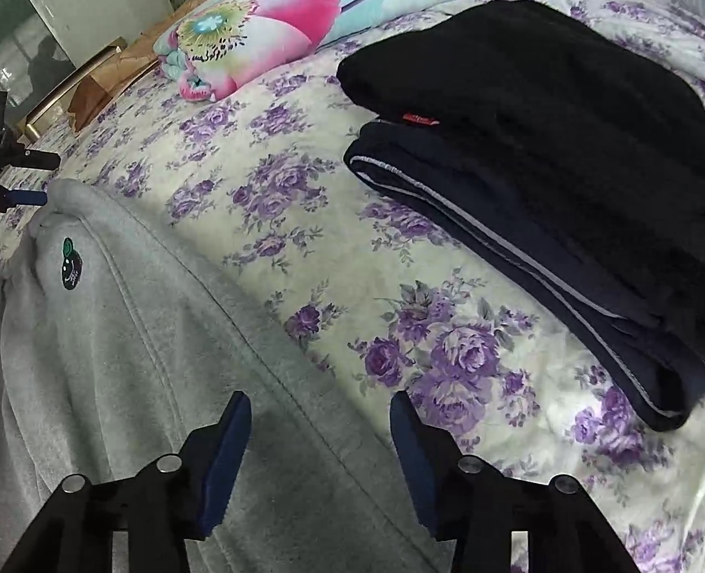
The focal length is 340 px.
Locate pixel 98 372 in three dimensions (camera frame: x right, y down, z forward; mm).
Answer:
(-151, 49, 157)

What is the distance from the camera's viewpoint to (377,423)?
0.436ft

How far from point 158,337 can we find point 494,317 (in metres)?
0.18

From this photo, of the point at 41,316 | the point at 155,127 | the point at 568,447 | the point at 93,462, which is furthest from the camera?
the point at 155,127

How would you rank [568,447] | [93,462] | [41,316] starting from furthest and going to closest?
[41,316]
[93,462]
[568,447]

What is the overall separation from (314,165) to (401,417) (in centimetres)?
18.5

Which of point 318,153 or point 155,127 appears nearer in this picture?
point 318,153

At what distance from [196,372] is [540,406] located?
0.16 m

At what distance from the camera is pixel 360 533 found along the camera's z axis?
0.10m

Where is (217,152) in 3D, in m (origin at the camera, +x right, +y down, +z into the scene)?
(-0.118, -0.124, 0.273)

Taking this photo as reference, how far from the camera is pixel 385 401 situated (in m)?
0.14

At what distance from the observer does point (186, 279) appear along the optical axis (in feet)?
0.58

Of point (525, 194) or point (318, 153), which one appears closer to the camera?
point (525, 194)

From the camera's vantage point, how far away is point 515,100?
4.98 inches

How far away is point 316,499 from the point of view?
0.352 feet

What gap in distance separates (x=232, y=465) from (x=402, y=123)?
0.18 meters

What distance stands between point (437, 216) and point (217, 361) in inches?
5.34

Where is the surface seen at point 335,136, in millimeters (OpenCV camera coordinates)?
(-11, -116, 243)

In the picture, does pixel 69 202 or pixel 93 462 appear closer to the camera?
pixel 93 462

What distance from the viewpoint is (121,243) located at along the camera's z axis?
21.7 cm

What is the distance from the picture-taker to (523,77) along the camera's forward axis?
138 mm

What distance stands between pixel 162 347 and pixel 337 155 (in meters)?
0.17

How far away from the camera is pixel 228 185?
0.801 ft
